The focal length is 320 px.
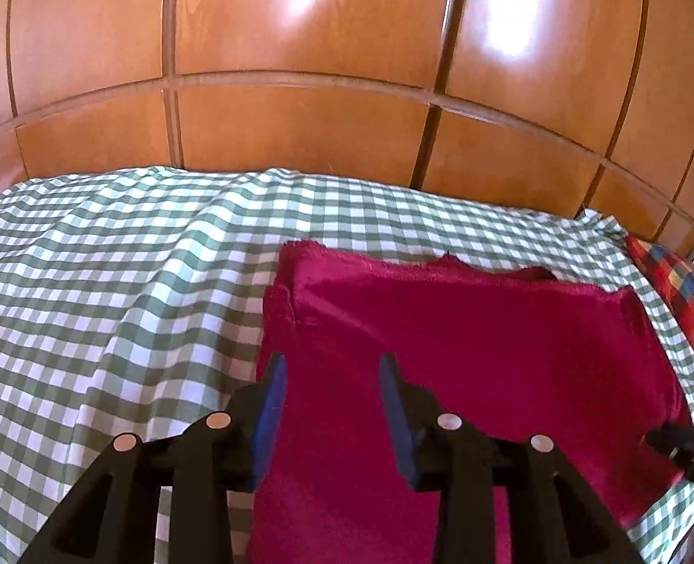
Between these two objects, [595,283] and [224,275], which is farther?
[595,283]

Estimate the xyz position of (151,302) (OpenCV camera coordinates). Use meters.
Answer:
(-0.156, 0.017, 0.218)

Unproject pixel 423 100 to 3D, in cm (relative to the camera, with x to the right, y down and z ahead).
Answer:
(11.7, -27.0, 40.8)

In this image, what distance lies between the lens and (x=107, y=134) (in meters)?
0.372

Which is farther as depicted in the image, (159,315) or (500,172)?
(500,172)

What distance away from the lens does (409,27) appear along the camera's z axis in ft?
1.075

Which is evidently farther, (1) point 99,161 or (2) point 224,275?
(1) point 99,161

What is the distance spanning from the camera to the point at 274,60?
35.1cm

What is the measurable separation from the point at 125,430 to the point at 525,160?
2.106ft

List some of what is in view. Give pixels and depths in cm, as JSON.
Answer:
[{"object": "wooden panelled wardrobe", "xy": [304, 41], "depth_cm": 33.7}, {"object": "green-and-white checked bedspread", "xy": [87, 289], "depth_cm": 23.1}, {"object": "crimson fleece garment", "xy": [475, 346], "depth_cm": 22.3}]

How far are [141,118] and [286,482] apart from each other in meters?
0.522

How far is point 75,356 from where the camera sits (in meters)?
0.181

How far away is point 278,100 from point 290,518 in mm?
472

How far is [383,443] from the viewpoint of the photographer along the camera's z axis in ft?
0.557

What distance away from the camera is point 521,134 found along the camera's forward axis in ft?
1.429

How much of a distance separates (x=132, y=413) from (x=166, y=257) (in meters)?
0.148

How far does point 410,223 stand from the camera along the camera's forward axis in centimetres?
36.2

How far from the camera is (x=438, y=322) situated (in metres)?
0.230
